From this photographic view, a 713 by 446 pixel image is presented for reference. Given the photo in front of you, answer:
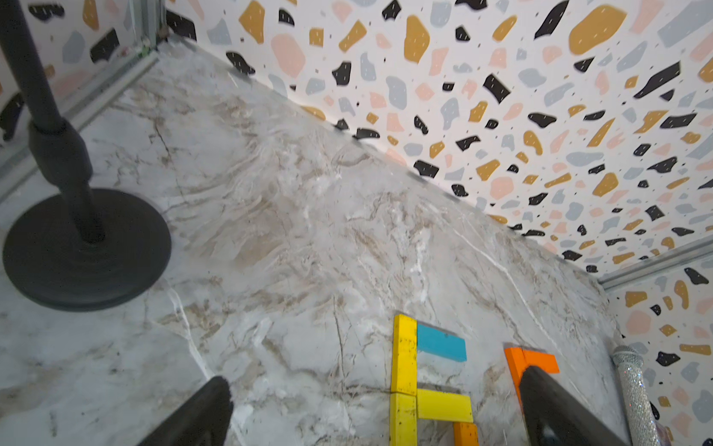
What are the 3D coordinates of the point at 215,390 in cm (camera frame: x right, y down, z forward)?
(-4.3, 4.8, 8.9)

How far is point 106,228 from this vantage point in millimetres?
277

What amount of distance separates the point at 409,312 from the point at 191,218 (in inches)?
12.20

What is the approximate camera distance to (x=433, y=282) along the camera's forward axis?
475 millimetres

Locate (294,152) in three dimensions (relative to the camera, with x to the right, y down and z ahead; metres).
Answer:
(-0.099, -0.105, 0.465)

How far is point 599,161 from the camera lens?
1.824 feet

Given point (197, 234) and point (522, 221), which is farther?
point (522, 221)

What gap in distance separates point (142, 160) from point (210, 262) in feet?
0.463

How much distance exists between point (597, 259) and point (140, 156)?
1020mm

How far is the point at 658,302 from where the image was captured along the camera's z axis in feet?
2.342

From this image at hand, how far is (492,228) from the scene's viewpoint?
64.5 centimetres

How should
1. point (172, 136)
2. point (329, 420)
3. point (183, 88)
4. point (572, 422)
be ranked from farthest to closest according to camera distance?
point (183, 88) → point (172, 136) → point (329, 420) → point (572, 422)

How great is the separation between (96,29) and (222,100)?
0.160 m

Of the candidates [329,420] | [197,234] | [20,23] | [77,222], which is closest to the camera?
[20,23]

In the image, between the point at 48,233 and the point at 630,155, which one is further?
the point at 630,155

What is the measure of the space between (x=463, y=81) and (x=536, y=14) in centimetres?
12.2

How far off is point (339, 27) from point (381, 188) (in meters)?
0.247

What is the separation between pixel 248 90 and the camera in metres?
0.480

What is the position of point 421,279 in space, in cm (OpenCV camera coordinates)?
(10.7, 8.7, 46.8)

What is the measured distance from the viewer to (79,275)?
9.98 inches

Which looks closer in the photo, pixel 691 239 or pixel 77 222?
pixel 77 222

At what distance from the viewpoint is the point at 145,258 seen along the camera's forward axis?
0.934 ft

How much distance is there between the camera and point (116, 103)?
0.363m
